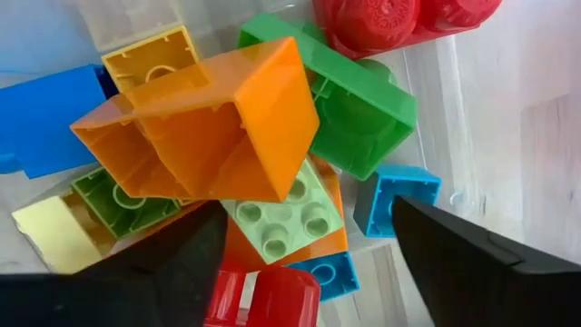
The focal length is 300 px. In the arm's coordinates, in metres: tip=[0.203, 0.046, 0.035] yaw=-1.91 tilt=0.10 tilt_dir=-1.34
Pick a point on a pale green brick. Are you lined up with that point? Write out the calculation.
Pale green brick: pixel (286, 218)
Where the gripper would land: (318, 212)
Offset right in the picture: about -0.012 m
Offset up in the picture: about 0.003 m
Picture right, in the arm's axes = (cos(yaw), sin(yaw)) = (cos(-1.91), sin(-1.91)) = (-0.333, -0.943)
Picture up, in the arm's axes = (-sin(yaw), cos(yaw)) = (0.943, -0.333)
Move = offset right * picture right + offset up * picture up = -0.012 * (-0.333, -0.943) + 0.003 * (0.943, -0.333) = (0.007, 0.010) m
Goal = tip + move = (0.203, 0.046) + (0.007, 0.010) = (0.210, 0.056) m
Length of the move = sqrt(0.007^2 + 0.010^2) = 0.012 m
Lined up (within 0.02 m)? 0.012 < 0.02, so yes
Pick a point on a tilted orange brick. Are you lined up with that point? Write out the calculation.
Tilted orange brick: pixel (213, 127)
Where the gripper would land: (318, 212)
Offset right in the picture: about -0.033 m
Offset up in the picture: about 0.035 m
Picture right, in the arm's axes = (cos(yaw), sin(yaw)) = (cos(-1.91), sin(-1.91)) = (-0.333, -0.943)
Picture up, in the arm's axes = (-sin(yaw), cos(yaw)) = (0.943, -0.333)
Move = offset right * picture right + offset up * picture up = -0.033 * (-0.333, -0.943) + 0.035 * (0.943, -0.333) = (0.044, 0.019) m
Goal = tip + move = (0.203, 0.046) + (0.044, 0.019) = (0.247, 0.065) m
Length of the move = sqrt(0.044^2 + 0.019^2) = 0.048 m
Lined up (within 0.02 m)? 0.048 >= 0.02, so no
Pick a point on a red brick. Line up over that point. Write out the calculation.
Red brick: pixel (268, 300)
Where the gripper would land: (318, 212)
Offset right in the picture: about -0.019 m
Offset up in the picture: about -0.035 m
Picture right, in the arm's axes = (cos(yaw), sin(yaw)) = (cos(-1.91), sin(-1.91)) = (-0.333, -0.943)
Picture up, in the arm's axes = (-sin(yaw), cos(yaw)) = (0.943, -0.333)
Move = offset right * picture right + offset up * picture up = -0.019 * (-0.333, -0.943) + (-0.035) * (0.943, -0.333) = (-0.027, 0.030) m
Goal = tip + move = (0.203, 0.046) + (-0.027, 0.030) = (0.176, 0.076) m
Length of the move = sqrt((-0.027)^2 + 0.030^2) = 0.040 m
Lined up before moving (within 0.02 m)? 0.040 >= 0.02, so no
